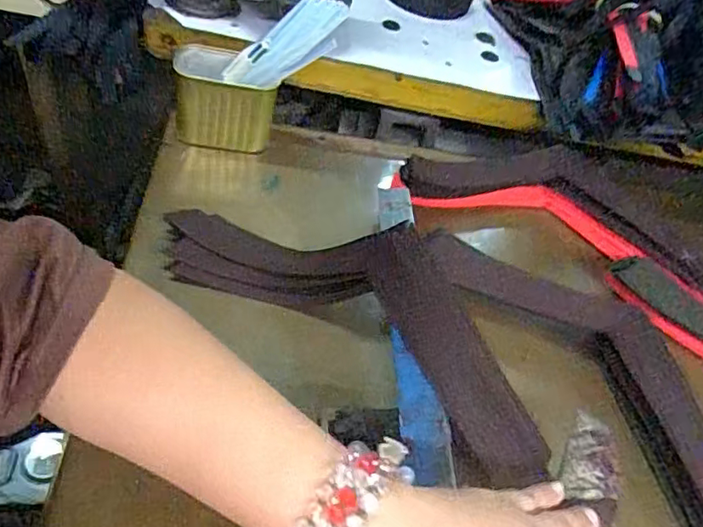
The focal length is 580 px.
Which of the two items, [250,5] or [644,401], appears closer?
[644,401]

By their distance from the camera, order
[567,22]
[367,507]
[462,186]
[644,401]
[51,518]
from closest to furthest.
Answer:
[367,507] < [51,518] < [644,401] < [462,186] < [567,22]

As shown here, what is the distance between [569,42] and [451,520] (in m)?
0.562

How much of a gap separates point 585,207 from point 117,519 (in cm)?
50.2

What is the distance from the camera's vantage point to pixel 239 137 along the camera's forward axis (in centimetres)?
57.7

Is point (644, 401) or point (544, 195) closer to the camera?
point (644, 401)

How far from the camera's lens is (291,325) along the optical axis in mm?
467

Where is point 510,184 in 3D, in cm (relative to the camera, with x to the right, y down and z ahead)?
(16.0, -8.0, 59.6)

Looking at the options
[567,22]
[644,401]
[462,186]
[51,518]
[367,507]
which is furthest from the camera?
[567,22]

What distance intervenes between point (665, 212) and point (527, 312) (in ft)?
0.685

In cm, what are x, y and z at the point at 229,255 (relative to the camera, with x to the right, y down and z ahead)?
(-10.6, -0.7, 49.3)

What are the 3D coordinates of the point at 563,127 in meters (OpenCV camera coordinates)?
(0.211, -0.137, 0.593)

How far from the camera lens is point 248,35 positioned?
0.628 m

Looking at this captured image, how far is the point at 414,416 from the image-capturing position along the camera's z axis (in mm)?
357

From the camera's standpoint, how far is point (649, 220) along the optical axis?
588mm

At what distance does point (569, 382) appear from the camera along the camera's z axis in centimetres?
46.7

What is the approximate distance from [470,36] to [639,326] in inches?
15.20

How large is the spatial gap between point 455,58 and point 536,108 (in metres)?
0.105

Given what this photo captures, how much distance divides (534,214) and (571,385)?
0.623ft

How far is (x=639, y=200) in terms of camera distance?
596 mm

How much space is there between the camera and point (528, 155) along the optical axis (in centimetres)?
59.9

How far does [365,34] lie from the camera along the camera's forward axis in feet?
2.080
